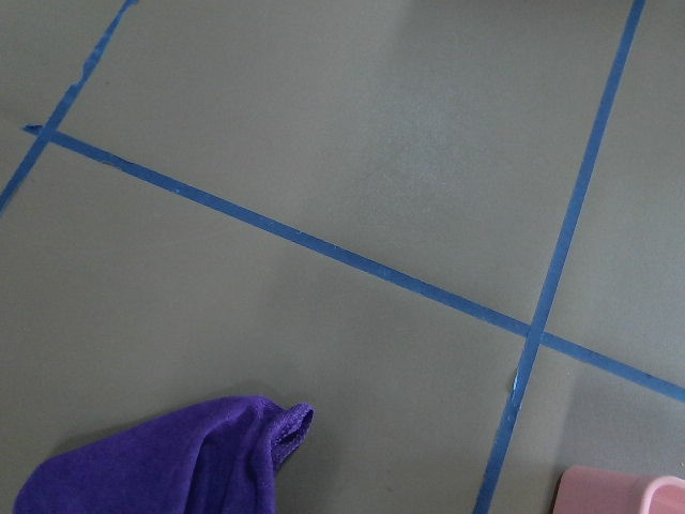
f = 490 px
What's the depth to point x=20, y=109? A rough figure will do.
approx. 38 centimeters
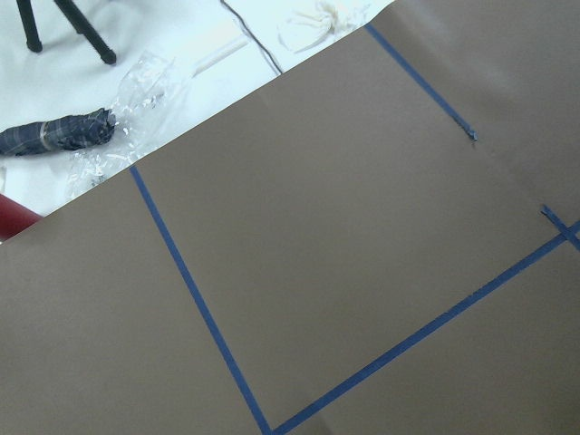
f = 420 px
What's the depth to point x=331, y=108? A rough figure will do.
approx. 58 centimeters
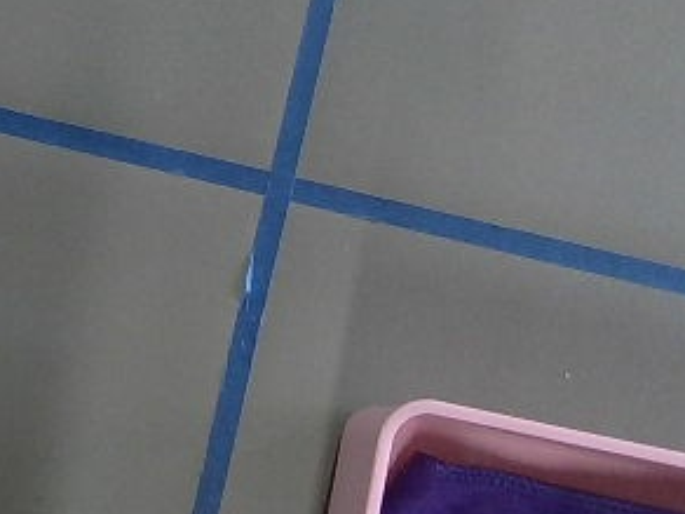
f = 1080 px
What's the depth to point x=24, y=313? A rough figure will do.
approx. 41 centimeters
